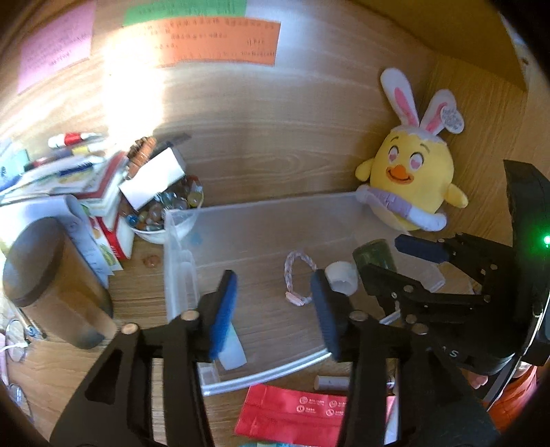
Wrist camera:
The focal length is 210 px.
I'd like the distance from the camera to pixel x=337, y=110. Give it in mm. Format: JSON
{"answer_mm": 287}

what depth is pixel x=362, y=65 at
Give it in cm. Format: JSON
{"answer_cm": 24}

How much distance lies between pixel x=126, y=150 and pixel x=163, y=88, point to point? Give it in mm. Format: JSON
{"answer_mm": 95}

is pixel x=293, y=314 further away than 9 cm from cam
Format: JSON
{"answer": true}

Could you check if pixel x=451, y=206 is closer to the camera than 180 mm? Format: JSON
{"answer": false}

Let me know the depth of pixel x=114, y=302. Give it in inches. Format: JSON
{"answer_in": 7}

